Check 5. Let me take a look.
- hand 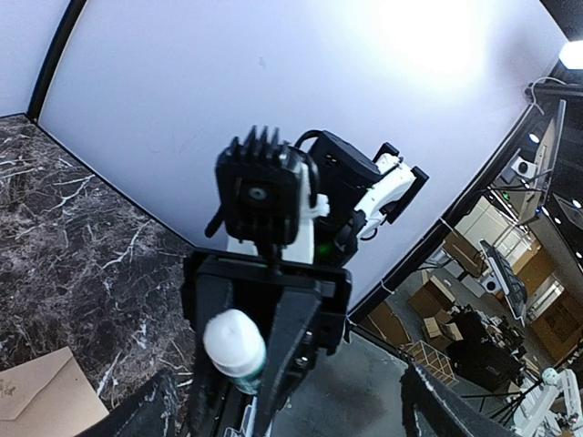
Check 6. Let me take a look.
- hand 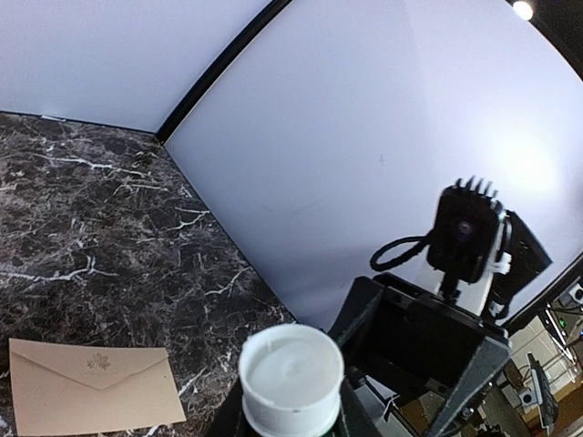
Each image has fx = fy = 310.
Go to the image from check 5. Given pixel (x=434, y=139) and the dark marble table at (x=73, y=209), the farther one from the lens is pixel (x=434, y=139).
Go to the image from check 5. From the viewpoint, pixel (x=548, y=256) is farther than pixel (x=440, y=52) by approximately 3500 millimetres.
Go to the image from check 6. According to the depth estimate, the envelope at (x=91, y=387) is 276 millimetres from the camera.
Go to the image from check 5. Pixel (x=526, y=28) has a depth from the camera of 446 millimetres.
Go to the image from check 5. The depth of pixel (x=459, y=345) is 2782 millimetres.
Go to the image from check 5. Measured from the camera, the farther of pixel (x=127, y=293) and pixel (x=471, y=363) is pixel (x=471, y=363).
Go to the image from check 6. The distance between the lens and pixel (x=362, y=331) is 182 millimetres.
